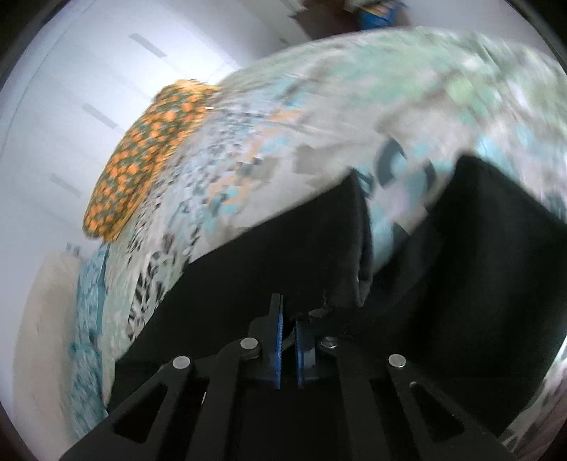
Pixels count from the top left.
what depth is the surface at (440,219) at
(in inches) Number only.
4.6

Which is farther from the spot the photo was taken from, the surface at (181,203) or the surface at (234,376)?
surface at (181,203)

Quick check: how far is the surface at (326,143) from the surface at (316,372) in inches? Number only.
9.0

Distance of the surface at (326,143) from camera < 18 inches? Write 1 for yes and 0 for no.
1

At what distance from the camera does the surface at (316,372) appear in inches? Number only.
2.7

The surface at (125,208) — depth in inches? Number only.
34.3

